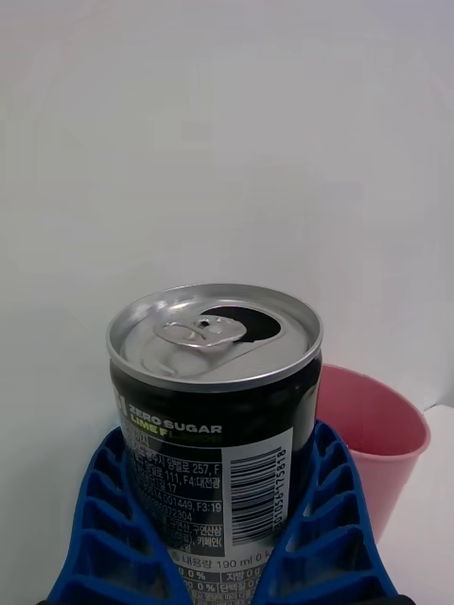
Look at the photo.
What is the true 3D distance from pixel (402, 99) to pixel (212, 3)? 9.8 inches
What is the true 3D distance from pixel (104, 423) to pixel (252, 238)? 8.2 inches
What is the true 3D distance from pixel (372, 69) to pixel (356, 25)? 1.7 inches
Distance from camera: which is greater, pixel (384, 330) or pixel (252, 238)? Pixel (384, 330)
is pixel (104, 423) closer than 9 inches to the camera No
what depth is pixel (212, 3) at 9.9 inches
